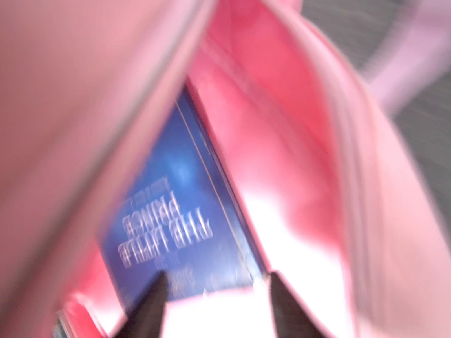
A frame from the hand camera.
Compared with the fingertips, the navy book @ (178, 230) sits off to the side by 36 millimeters left.
